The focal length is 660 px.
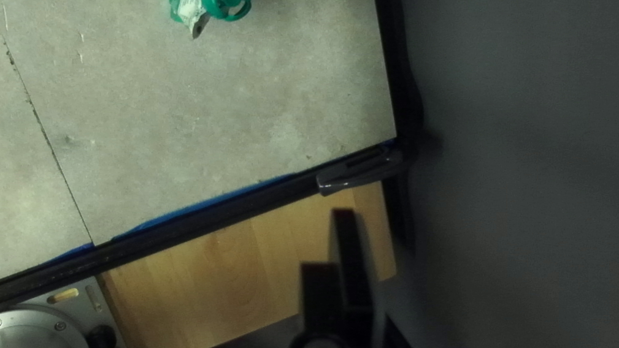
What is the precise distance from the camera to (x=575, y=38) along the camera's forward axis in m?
0.41

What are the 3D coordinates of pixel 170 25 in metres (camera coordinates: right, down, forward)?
(-0.114, -0.121, 0.538)

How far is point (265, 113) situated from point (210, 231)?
0.12 meters

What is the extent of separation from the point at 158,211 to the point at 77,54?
0.16 m

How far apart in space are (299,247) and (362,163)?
108 mm

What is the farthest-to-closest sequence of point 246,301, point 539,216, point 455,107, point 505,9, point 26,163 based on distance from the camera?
point 246,301
point 455,107
point 26,163
point 539,216
point 505,9

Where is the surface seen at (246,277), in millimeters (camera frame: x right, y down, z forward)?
(-63, 104, 650)

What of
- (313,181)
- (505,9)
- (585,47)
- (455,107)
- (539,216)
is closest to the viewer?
(585,47)

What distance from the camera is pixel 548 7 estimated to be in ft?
1.41

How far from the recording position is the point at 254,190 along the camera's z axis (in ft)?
2.02

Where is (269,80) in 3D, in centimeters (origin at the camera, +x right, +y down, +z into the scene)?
(-3.6, -8.2, 58.4)

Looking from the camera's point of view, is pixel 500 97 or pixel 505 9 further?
pixel 500 97

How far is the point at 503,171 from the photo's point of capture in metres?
0.53

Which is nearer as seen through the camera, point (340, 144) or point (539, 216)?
point (539, 216)

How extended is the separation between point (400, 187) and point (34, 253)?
361mm

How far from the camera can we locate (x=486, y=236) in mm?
586

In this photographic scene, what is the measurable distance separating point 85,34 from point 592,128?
0.37 meters

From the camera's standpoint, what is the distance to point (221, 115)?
0.58 m

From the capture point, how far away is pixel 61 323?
581 millimetres

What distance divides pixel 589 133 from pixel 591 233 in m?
0.07

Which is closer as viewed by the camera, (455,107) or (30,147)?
(30,147)

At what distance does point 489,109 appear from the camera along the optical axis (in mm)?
526

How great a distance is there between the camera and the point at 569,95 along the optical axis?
0.43m
